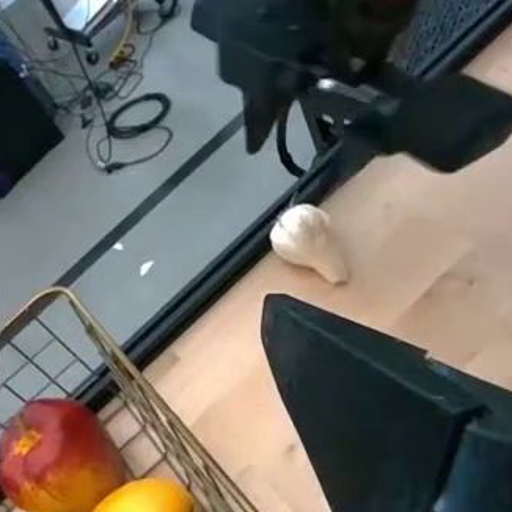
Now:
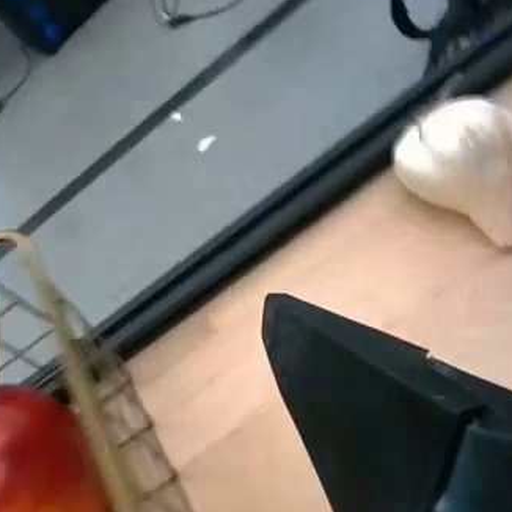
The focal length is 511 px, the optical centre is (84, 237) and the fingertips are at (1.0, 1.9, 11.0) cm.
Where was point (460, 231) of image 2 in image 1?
[312, 278]
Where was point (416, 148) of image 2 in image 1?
[280, 232]
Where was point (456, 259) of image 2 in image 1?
[312, 293]
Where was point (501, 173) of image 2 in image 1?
[323, 241]
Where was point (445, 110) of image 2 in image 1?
[290, 211]
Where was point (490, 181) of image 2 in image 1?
[319, 246]
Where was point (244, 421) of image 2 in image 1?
[207, 411]
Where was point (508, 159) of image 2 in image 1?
[325, 233]
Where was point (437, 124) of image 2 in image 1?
[287, 218]
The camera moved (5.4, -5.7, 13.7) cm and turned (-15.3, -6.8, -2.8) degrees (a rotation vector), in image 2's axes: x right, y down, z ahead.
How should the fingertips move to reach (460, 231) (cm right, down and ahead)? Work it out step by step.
Same point in image 1: (312, 278)
Lens distortion: small
Corrected for the turn = (312, 278) rotated by (15.3, 6.8, 2.8) degrees = (394, 152)
Shift in y = 152 - 231 = -79 px
Pixels from centre = 152 - 237 = -85 px
Depth = (focal length * move down - pixels from centre * move ahead) / shift = (511 * (-5.7) - (-85) * 13.7) / (-79) = (-2912.7 - (-1164.5)) / (-79) = -1748.2 / (-79) = 22.1 cm
Right of the camera ~ 16.5 cm
Down from the camera ~ -0.3 cm
From the fingertips = (right, down, depth) - fingertips = (16.5, -0.3, 22.1) - (1.0, 1.9, 11.0) = (15.5, -2.2, 11.1) cm
Between the fingers? no
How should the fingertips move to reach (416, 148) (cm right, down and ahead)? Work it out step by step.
Same point in image 1: (280, 232)
Lens distortion: small
Corrected for the turn = (280, 232) rotated by (15.3, 6.8, 2.8) degrees = (366, 100)
Shift in x = 366 - 416 = -50 px
Pixels from centre = 366 - 84 = 282 px
Depth = (focal length * move right - pixels from centre * move ahead) / shift = (511 * 5.4 - 282 * 13.7) / (-50) = (2759.4 - 3863.4) / (-50) = -1104 / (-50) = 22.1 cm
Right of the camera ~ 14.6 cm
Down from the camera ~ -3.9 cm
From the fingertips = (right, down, depth) - fingertips = (14.6, -3.9, 22.1) - (1.0, 1.9, 11.0) = (13.6, -5.8, 11.1) cm
Between the fingers? no
